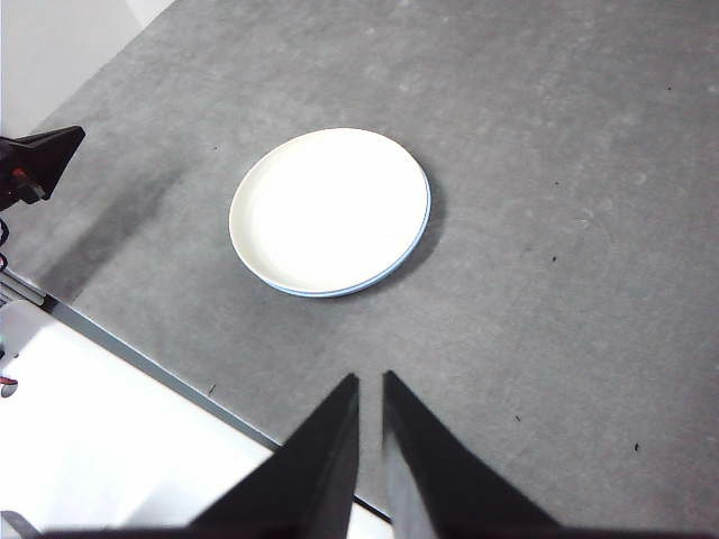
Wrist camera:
distance from camera to the blue plate at (x=419, y=229) - 19 inches.
pixel (x=244, y=130) vs pixel (x=364, y=172) nearer - Pixel (x=364, y=172).
the white plate at (x=328, y=208) camera depth - 21 inches.
dist the white plate at (x=328, y=208) to the blue plate at (x=419, y=229) - 4 inches.
camera depth of pixel (x=287, y=387) - 18 inches.
pixel (x=531, y=179) depth - 20 inches.
